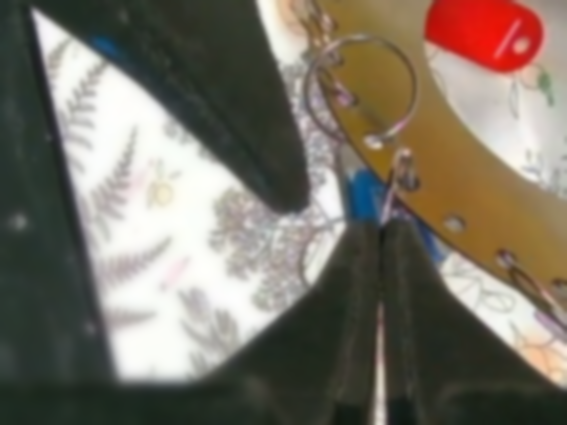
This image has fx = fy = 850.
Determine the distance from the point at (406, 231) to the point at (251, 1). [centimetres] 4.7 centimeters
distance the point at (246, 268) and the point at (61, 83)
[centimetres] 10.6 centimeters
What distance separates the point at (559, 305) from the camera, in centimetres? 14.7 centimeters
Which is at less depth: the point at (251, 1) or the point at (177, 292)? The point at (251, 1)
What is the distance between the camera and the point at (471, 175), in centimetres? 15.8 centimeters
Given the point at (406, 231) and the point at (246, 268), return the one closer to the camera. The point at (406, 231)
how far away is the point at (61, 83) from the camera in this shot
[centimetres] 33.7 centimeters
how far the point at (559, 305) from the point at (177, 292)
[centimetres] 19.0 centimeters
